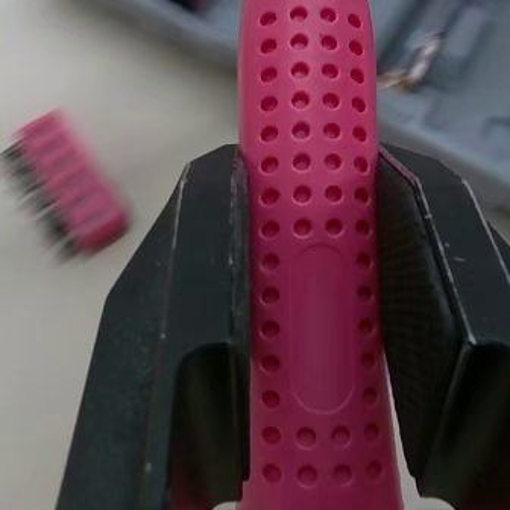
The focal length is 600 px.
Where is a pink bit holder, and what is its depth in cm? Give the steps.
Position in the image: (66, 179)
Endpoints: (31, 209), (96, 165)
Apparent span = √((96 − 31)² + (209 − 165)²) = 78 px
True span ≈ 2.6 cm
Distance = focal length × true span / apparent span = 600 × 2.6 / 78 = 20.0 cm
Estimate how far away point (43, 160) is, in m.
0.20
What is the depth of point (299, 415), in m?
0.08
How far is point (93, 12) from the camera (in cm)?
24.1
